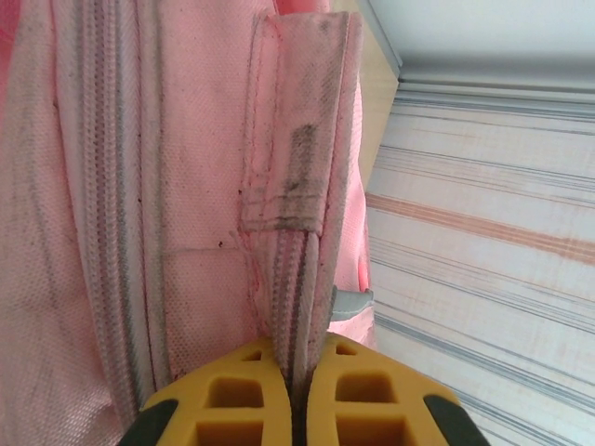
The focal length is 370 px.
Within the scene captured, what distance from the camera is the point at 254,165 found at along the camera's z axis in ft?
0.305

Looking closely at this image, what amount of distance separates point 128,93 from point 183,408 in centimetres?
6.5

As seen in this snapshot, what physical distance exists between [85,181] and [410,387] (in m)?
0.077

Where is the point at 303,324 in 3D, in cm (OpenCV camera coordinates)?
(0.2, 2.1, 7.5)

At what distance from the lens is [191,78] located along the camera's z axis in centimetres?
8.8

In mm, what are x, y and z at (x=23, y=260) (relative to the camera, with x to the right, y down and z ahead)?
(-56, 8, 75)

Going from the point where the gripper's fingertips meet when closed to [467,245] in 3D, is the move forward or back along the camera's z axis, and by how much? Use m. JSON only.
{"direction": "forward", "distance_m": 0.561}

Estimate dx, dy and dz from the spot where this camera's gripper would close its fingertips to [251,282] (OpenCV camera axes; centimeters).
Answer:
(-1.3, -1.9, 0.1)

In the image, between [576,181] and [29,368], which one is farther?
[576,181]

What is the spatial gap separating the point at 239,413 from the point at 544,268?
0.678m

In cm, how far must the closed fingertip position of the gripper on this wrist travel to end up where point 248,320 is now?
1.7

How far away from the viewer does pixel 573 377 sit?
0.551m

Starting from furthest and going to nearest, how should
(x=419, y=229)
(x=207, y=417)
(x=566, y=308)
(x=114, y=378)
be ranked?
(x=419, y=229)
(x=566, y=308)
(x=114, y=378)
(x=207, y=417)

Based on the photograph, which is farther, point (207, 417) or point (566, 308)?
point (566, 308)

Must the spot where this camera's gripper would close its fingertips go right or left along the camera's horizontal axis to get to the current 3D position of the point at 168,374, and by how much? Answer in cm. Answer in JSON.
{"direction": "left", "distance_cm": 3.2}

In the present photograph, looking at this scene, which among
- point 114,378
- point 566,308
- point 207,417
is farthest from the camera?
point 566,308

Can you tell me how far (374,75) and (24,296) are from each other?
633 mm

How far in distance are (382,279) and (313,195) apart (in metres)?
0.673

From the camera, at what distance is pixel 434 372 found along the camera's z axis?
0.646 metres

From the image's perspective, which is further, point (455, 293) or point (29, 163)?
point (455, 293)

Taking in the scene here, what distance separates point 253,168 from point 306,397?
54mm

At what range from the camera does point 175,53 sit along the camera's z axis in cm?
8.6

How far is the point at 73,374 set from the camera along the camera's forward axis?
8.1 cm

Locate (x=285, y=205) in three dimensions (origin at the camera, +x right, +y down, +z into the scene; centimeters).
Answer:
(-0.2, -0.4, 8.1)

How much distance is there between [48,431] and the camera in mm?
78

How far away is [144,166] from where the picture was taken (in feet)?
0.272

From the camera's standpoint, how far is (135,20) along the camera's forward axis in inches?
3.15
